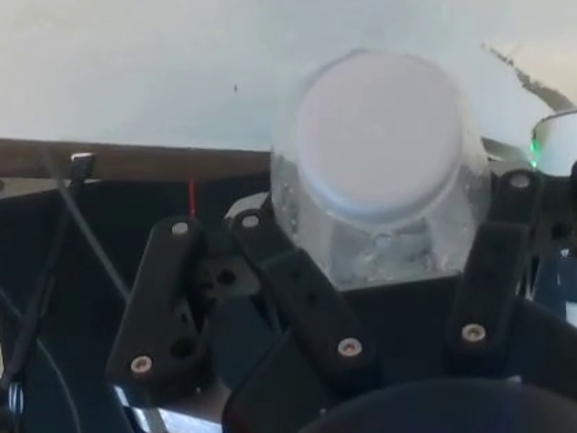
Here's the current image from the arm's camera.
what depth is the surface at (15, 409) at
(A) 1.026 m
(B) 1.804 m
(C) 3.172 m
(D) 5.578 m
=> A
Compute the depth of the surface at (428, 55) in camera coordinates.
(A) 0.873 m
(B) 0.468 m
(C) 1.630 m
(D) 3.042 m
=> B
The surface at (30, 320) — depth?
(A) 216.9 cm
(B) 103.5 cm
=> B
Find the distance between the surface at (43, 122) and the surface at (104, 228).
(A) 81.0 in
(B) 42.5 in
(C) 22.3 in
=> B
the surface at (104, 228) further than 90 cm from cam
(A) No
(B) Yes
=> B
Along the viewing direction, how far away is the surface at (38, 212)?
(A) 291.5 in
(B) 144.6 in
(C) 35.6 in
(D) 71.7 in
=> D
